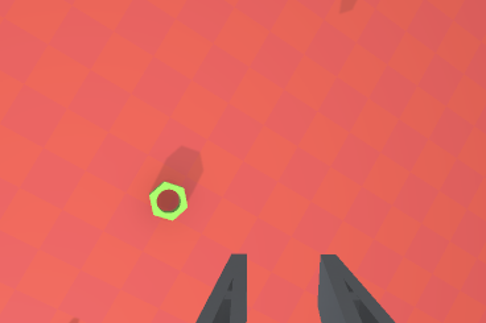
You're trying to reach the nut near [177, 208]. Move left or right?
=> left
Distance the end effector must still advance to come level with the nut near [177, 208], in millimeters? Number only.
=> 44
